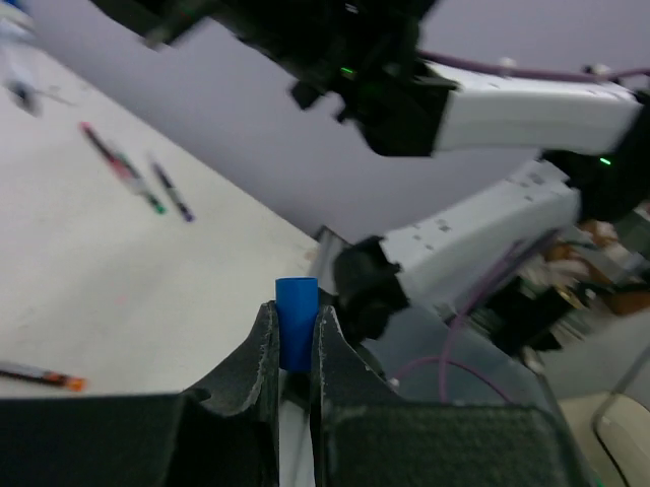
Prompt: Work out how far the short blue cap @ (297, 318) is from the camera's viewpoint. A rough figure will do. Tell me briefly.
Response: The z-distance from the camera to the short blue cap @ (297, 318) is 13 centimeters.

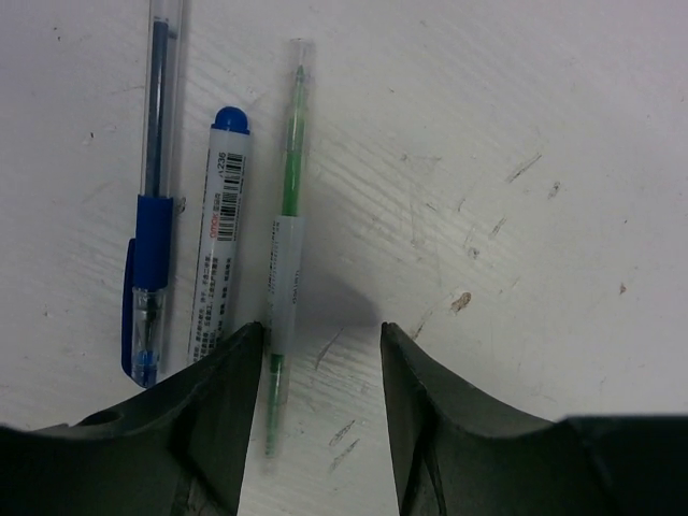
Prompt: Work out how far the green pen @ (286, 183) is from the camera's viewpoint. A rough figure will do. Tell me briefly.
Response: The z-distance from the camera to the green pen @ (286, 183) is 14 centimeters.

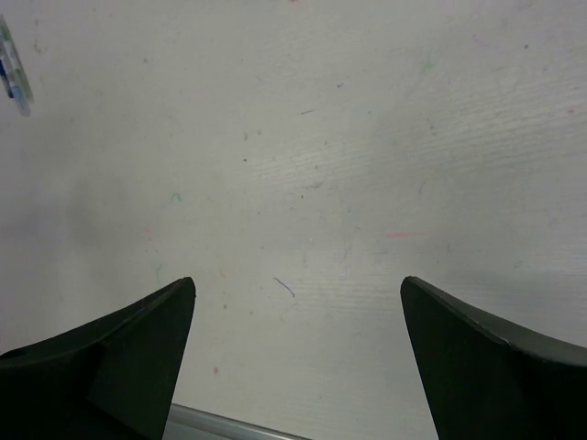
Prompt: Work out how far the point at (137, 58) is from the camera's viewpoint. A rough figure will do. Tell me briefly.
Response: The z-distance from the camera to the point at (137, 58) is 38 centimeters.

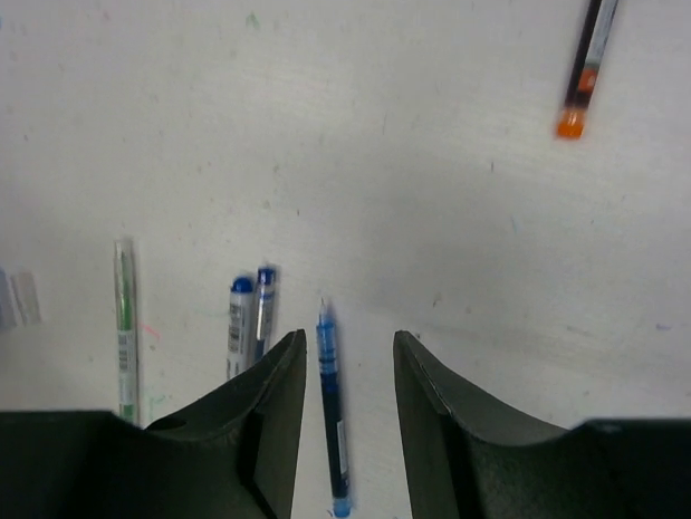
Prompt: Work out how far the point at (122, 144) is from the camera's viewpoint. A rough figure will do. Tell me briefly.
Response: The z-distance from the camera to the point at (122, 144) is 24 centimeters.

